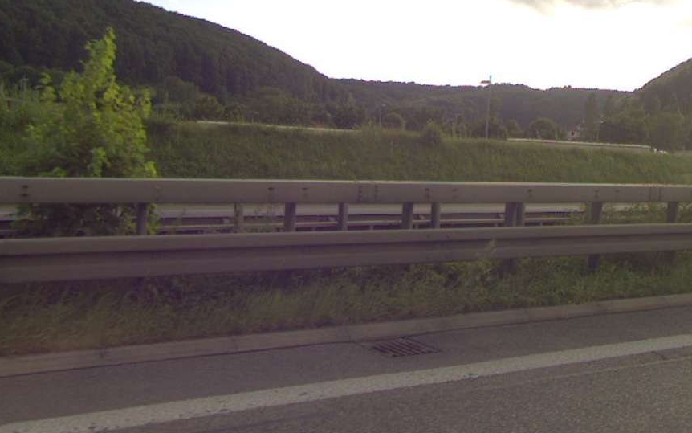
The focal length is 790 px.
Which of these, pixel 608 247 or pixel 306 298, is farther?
pixel 608 247

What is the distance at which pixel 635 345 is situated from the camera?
671 cm

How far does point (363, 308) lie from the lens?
23.1ft

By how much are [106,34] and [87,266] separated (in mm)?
2307

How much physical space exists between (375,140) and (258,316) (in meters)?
27.8

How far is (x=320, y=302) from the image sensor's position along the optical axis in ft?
22.3

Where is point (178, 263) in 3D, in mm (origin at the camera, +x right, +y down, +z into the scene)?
(-1310, 345, 6216)

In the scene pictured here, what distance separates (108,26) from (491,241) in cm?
413

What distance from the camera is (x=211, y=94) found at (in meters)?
79.2

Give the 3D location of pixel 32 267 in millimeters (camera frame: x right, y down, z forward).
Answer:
(-2235, 346, 5656)

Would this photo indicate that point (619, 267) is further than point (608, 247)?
Yes

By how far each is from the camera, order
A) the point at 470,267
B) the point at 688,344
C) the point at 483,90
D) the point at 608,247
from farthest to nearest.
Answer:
the point at 483,90 → the point at 608,247 → the point at 470,267 → the point at 688,344

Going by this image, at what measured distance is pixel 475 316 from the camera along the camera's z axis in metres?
7.37

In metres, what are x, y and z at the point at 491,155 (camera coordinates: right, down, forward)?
(6.73, -2.75, 36.55)

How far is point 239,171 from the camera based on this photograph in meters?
7.79

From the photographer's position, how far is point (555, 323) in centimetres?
737

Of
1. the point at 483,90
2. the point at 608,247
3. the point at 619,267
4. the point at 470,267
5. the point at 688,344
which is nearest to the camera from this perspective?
the point at 688,344

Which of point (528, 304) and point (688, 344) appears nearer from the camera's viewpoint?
point (688, 344)

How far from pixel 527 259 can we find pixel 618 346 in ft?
7.23

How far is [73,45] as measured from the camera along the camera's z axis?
7232 mm

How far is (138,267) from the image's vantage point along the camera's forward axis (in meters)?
6.10

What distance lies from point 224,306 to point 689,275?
18.9 ft

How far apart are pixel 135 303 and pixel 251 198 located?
125 cm
